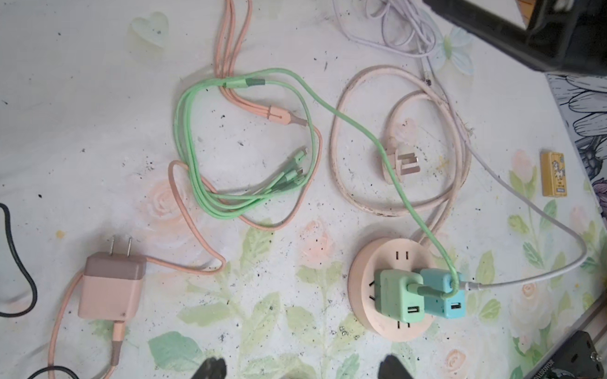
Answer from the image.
**Question:** How far away does the point at column 305, row 245 sit from the point where this was shot? [centimeters] Reply in plain English.
**Answer:** 33.0 centimeters.

**Question:** The pink charger @ column 110, row 287 — depth? [centimeters] Reply in plain English.
**Answer:** Around 24.4 centimeters.

**Question:** Judging from the image, how far is the green plug @ column 398, row 294 from the pink charger @ column 110, row 287? [centimeters] Reply in plain English.
**Answer:** The distance is about 24.1 centimeters.

**Question:** Do you think the green plug @ column 398, row 294 or the round pink socket @ column 398, row 251 is closer to the camera? Reply in plain English.
**Answer:** The green plug is the nearer one.

**Question:** How far does the camera sit from the table @ column 13, row 76? [centimeters] Reply in plain English.
**Answer:** Close to 26.6 centimeters.

**Question:** How far away does the point at column 328, row 30 sit from the point where this was shot? [centimeters] Reply in plain English.
**Answer:** Its depth is about 37.3 centimeters.

**Question:** Length of the straight line joining the point at column 170, row 284 and the round pink socket @ column 398, row 251? [centimeters] Reply in plain English.
**Answer:** Close to 23.0 centimeters.

